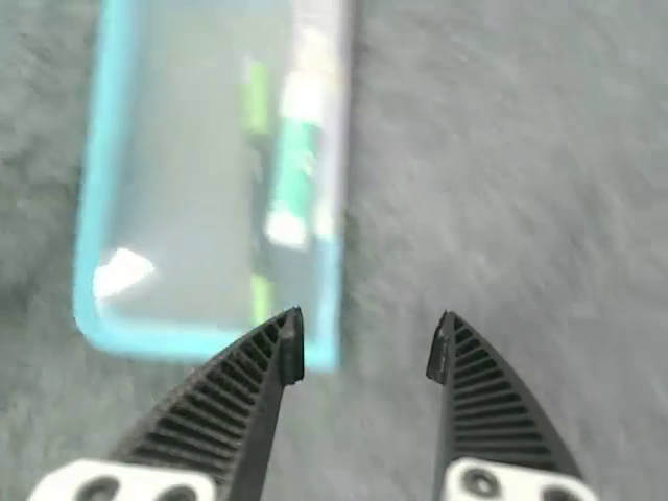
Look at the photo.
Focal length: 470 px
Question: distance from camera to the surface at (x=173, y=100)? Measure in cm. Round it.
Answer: ~26cm.

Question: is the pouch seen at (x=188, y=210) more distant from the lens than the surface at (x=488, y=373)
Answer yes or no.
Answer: Yes.

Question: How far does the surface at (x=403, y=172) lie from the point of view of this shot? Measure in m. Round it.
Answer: ~0.28m.

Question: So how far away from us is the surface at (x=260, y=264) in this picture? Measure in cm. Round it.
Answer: ~25cm.

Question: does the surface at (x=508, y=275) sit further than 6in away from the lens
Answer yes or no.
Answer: Yes.

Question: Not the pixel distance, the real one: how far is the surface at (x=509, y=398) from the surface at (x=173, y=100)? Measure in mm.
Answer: ~235mm.

